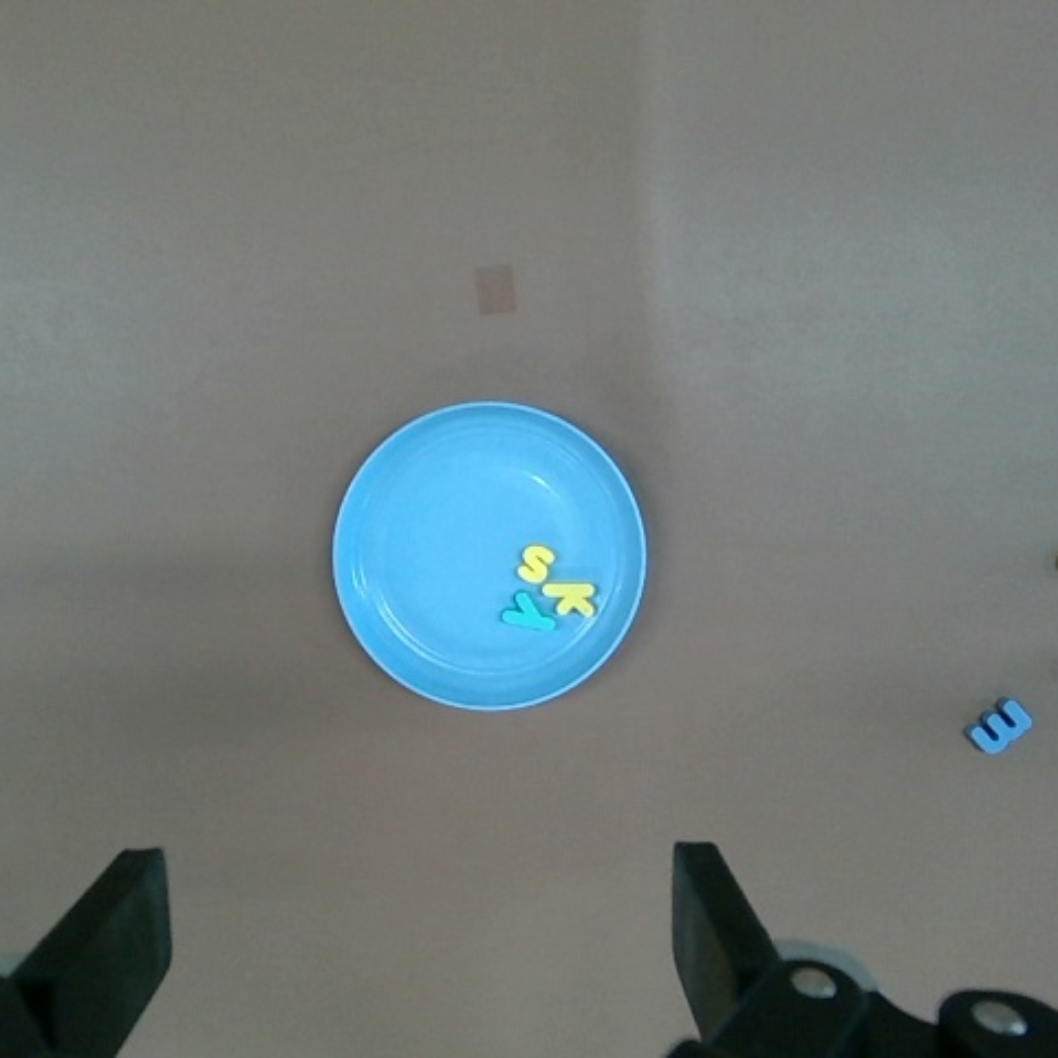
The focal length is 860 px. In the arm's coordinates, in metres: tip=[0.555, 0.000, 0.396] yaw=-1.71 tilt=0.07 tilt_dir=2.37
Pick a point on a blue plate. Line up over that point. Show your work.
Blue plate: at (490, 554)
Where the gripper would land: (490, 544)
Offset right in the picture ≈ 0.000 m
Offset up in the picture ≈ -0.007 m
Picture right, in the arm's axes = (cos(yaw), sin(yaw)) = (cos(-1.71), sin(-1.71)) = (-0.139, -0.990)
Picture up, in the arm's axes = (-sin(yaw), cos(yaw)) = (0.990, -0.139)
Move = offset right * picture right + offset up * picture up = 0.000 * (-0.139, -0.990) + (-0.007) * (0.990, -0.139) = (-0.007, 0.001) m
New position = tip + move = (0.555, 0.000) + (-0.007, 0.001) = (0.548, 0.001) m
Length of the move = sqrt((-0.007)^2 + 0.001^2) = 0.007 m
Lined up already (within 0.02 m)? 0.007 < 0.02, so yes
